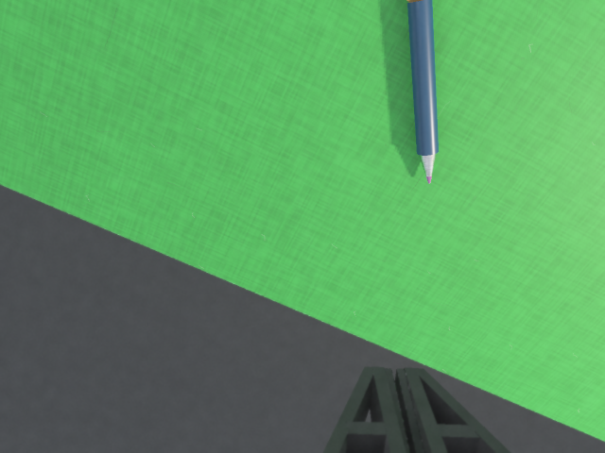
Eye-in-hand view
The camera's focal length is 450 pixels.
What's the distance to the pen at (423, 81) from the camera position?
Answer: Approx. 212 mm.
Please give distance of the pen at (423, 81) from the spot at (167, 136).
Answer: Approx. 133 mm.
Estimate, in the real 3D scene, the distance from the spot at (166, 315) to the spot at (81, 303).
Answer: Approx. 231 mm.
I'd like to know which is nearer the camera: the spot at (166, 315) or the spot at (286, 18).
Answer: The spot at (286, 18).
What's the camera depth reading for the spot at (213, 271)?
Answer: Approx. 276 mm.
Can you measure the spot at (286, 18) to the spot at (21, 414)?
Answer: Approx. 1640 mm.
